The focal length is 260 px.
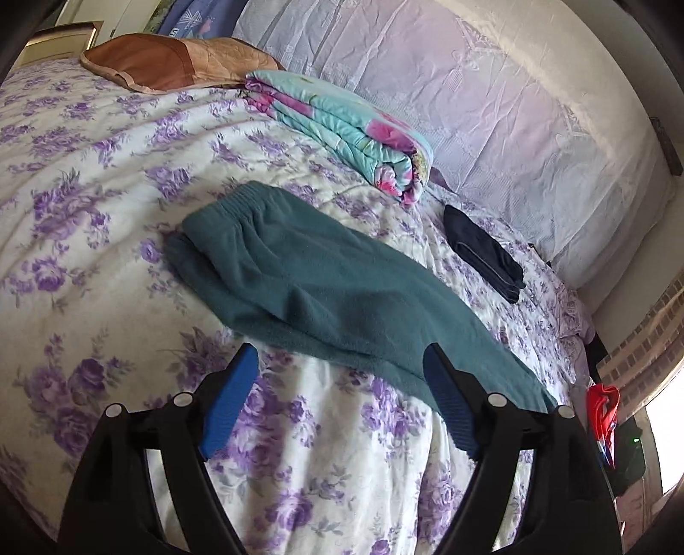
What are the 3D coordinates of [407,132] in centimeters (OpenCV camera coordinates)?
(16.7, -36.2, 55.8)

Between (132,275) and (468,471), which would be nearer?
(132,275)

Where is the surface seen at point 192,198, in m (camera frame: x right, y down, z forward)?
(-0.114, -0.063, 0.173)

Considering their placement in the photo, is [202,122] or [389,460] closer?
[389,460]

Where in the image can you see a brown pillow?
(171,64)

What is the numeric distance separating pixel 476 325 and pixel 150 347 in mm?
317

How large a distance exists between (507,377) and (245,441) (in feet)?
1.03

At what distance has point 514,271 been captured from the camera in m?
0.57

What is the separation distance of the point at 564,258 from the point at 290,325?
106.5 centimetres

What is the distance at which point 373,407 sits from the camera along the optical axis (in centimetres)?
13.2

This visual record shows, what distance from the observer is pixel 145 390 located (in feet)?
0.26

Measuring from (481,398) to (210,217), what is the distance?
0.479ft

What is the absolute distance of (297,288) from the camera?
15.0 cm

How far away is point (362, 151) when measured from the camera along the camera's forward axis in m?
0.45

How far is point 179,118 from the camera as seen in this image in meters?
0.22

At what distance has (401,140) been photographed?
424mm

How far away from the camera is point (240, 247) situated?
137 mm

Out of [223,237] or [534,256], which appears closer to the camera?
[223,237]

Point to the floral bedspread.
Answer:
[98, 179]
